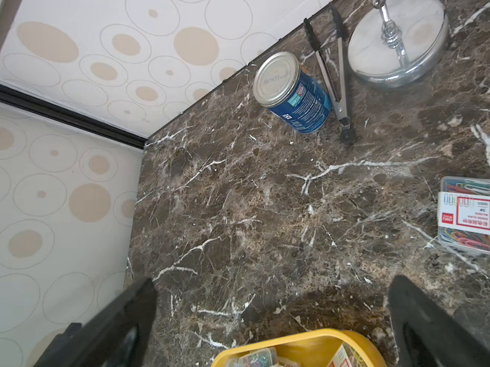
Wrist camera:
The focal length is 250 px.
The tin can: still ahead of the fingertips after they advance 500 millimeters in the direction they face?
A. No B. Yes
-> A.
Checking alignment with the tin can: does the arm go left or right?
A. right B. left
-> A.
